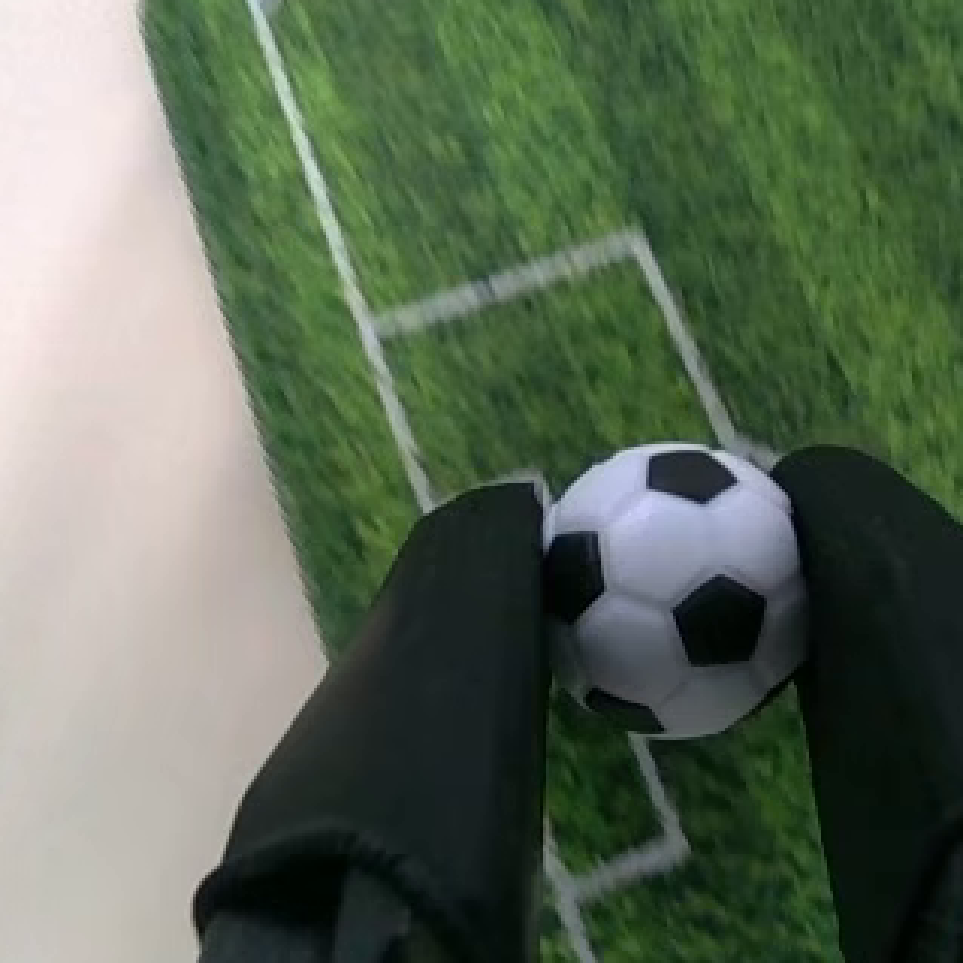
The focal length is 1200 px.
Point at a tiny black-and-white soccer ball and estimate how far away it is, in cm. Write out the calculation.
Position in the image: (677, 587)
Opposite edges: (667, 446), (686, 738)
Apparent span = √((686 - 667)² + (738 - 446)²) = 293 px
Physical span ≈ 2.3 cm
Depth = focal length × physical span / apparent span = 1200 × 2.3 / 293 = 9.4 cm
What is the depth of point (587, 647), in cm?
8.9
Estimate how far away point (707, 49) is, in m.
0.15
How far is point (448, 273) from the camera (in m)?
0.14
